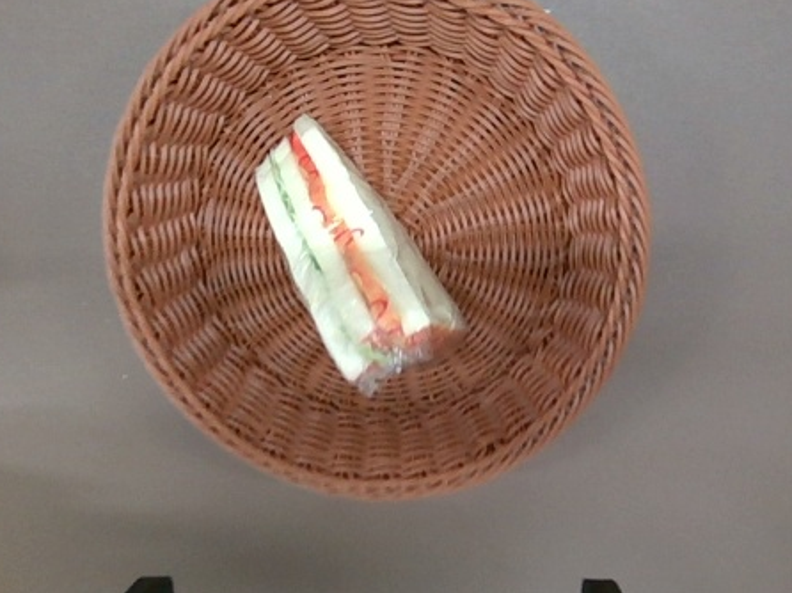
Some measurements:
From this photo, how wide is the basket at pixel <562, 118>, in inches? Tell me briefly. Around 11.4 in across.
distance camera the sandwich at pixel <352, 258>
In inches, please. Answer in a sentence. The depth is 12.8 in.
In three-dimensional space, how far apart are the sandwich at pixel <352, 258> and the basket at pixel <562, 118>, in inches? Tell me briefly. ~5.5 in
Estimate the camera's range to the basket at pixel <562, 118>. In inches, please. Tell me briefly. 14.3 in, roughly.
